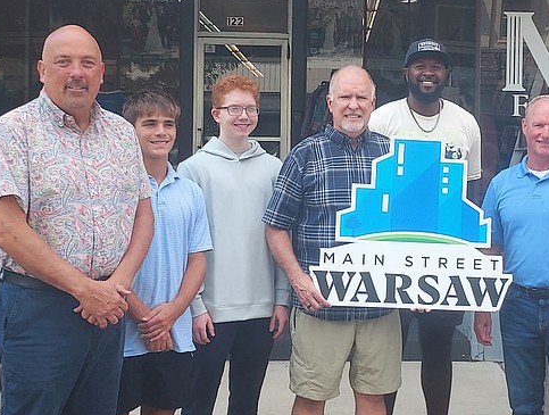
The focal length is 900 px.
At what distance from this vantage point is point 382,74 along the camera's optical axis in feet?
28.1

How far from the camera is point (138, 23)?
9.68 m

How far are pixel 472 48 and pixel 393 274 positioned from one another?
12.0 ft

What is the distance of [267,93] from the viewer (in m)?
9.65

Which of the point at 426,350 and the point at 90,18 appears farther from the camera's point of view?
the point at 90,18

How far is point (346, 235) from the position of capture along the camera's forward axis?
3899mm

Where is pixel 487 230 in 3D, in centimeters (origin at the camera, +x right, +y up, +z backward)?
(93, -10, -392)

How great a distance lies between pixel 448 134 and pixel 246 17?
553 cm

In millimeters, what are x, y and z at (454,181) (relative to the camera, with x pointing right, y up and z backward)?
(793, 116, -3964)

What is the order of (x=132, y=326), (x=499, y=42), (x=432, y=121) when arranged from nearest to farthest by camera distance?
(x=132, y=326) → (x=432, y=121) → (x=499, y=42)

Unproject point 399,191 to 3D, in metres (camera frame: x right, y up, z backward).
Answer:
(0.55, 0.07, -3.94)

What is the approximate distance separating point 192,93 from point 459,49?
3.40m

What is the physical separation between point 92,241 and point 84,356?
39cm

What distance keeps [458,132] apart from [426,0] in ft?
12.1

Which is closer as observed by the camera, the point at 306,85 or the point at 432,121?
the point at 432,121

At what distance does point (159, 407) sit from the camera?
366cm

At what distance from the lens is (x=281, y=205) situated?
3918 mm

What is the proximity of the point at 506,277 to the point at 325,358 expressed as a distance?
86 cm

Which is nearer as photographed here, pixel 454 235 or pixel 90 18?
pixel 454 235

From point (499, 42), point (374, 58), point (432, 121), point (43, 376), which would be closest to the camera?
point (43, 376)

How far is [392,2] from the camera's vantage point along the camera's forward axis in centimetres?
861

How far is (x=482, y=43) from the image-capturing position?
6979mm

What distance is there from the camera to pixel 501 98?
6.90m
